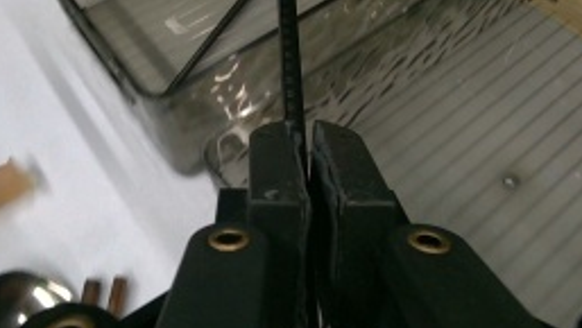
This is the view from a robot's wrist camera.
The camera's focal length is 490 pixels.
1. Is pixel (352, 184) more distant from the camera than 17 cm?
No.
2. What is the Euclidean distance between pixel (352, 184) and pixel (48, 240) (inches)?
About 8.5 in.
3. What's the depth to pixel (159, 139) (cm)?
Around 23.0 cm.
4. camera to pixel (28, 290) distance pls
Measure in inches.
Somewhere near 8.6 in.
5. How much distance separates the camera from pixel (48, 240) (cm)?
About 24.4 cm from the camera.
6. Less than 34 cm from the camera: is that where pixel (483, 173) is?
Yes.
